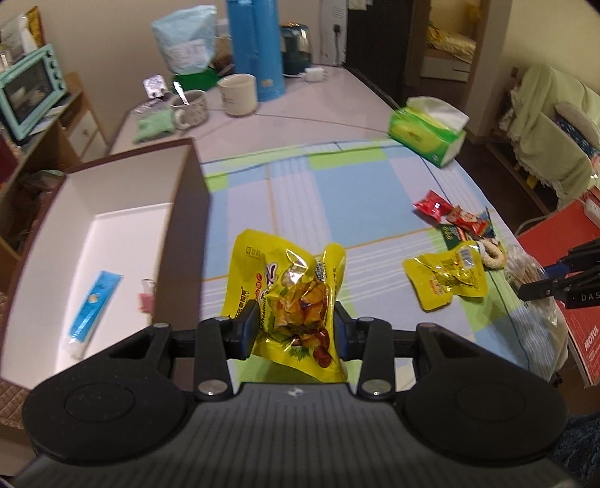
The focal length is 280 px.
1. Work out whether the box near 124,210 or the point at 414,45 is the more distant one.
the point at 414,45
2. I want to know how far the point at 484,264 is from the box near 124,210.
about 606 mm
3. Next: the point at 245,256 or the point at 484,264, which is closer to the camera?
the point at 245,256
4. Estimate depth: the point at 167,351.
about 81 mm
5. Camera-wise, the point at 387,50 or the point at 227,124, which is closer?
the point at 227,124
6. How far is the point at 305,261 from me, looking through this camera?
about 152 mm
